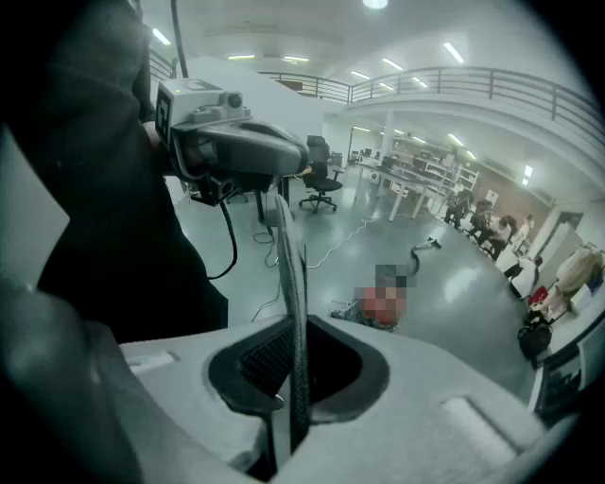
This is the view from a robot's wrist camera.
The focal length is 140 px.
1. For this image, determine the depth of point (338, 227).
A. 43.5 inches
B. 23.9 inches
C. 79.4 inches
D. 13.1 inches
C
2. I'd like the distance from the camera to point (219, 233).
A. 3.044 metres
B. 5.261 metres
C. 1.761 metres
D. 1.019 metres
C
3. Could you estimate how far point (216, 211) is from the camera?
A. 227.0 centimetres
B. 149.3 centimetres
A
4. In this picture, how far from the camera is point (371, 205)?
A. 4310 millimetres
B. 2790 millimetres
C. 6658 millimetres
B
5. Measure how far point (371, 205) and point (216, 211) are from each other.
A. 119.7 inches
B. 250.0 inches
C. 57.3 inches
A
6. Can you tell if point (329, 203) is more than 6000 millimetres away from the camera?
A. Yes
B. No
B
